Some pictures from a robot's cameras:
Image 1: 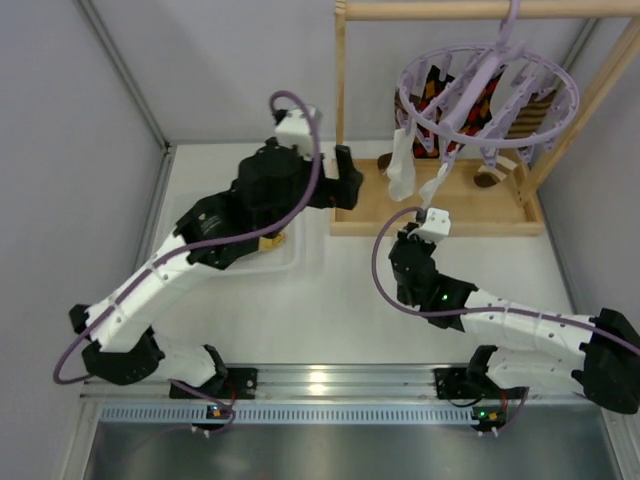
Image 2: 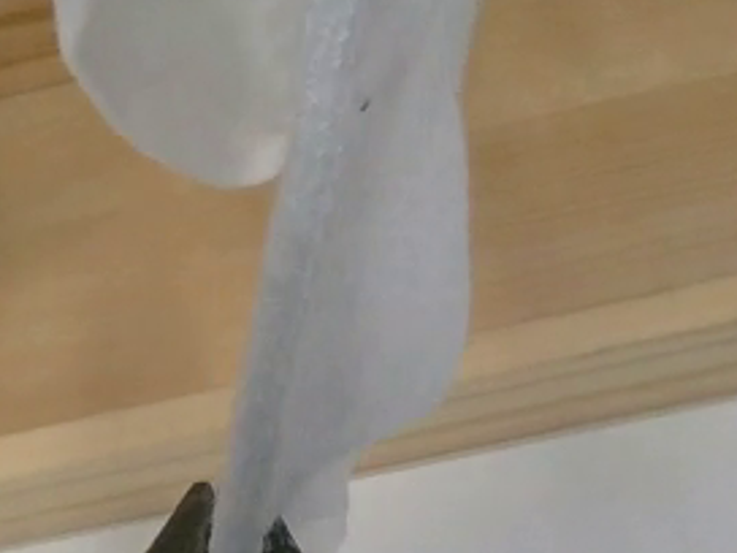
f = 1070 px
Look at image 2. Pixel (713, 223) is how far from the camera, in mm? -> Estimated at 404 mm.
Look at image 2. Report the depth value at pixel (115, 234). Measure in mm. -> I'd say 428 mm.
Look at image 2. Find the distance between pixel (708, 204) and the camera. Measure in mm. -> It's about 409 mm away.
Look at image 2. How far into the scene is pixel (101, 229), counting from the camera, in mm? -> Estimated at 430 mm.
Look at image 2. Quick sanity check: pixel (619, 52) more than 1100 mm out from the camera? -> No
